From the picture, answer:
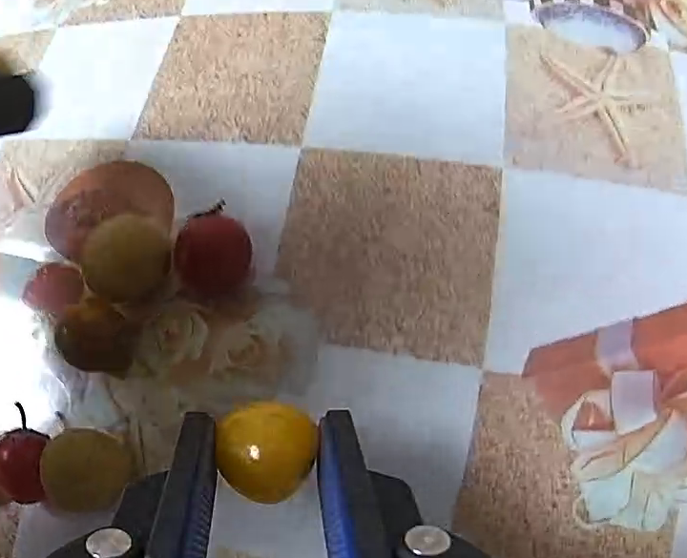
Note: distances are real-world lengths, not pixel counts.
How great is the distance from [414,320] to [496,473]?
0.160ft

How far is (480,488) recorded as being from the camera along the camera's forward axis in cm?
14.8

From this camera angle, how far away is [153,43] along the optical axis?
21.9cm

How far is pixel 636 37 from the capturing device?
190mm

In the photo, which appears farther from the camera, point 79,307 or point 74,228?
point 74,228

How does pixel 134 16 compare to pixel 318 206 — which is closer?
pixel 318 206

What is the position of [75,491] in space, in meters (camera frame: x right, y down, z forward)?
(-0.073, 0.060, 0.143)

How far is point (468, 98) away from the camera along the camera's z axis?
0.620 feet

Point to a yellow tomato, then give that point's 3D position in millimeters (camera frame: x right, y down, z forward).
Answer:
(264, 450), at (-15, 34, 113)

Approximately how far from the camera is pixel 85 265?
0.541 ft

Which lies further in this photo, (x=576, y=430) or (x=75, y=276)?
(x=75, y=276)

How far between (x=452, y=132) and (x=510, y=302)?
0.194ft

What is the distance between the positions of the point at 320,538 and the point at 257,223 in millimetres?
97

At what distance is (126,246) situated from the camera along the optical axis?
0.163m

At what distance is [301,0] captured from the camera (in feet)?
0.704

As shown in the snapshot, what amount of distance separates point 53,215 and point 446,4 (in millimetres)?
168

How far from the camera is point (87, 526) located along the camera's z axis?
157mm

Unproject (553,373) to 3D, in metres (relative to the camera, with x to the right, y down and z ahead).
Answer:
(0.059, 0.026, 0.156)
